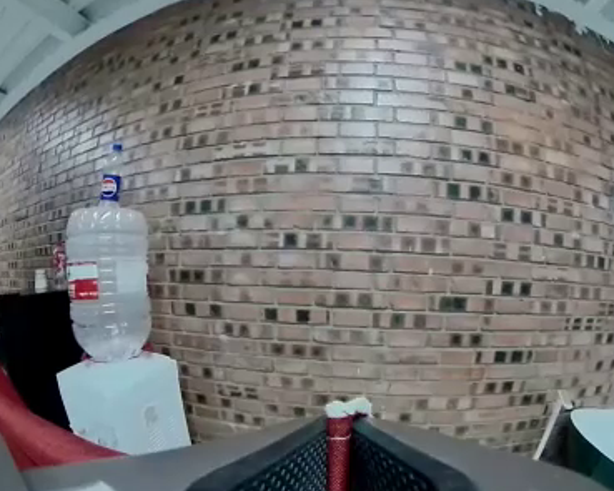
What distance separates point (x=406, y=328) from point (x=370, y=303) (meters)? Return JSON. Answer: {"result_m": 0.148}
What is the direct line distance between point (x=390, y=67) and point (x=483, y=260) (meters)? Return JSON. Answer: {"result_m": 0.743}
For the log: distance between point (x=255, y=198) and point (x=480, y=267) (meters)? Return JSON. Answer: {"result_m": 0.773}
Which lies at the greater depth: point (x=255, y=198) or point (x=406, y=328)? Return JSON. Answer: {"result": "point (x=255, y=198)"}
How far from the camera would you say point (x=483, y=260) is (meters)? Return JSON. Answer: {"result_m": 0.702}
